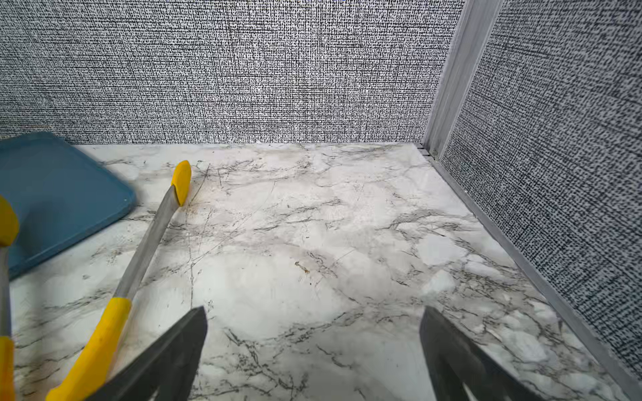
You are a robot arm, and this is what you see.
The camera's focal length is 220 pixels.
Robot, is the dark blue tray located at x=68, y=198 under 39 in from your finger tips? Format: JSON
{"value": true}
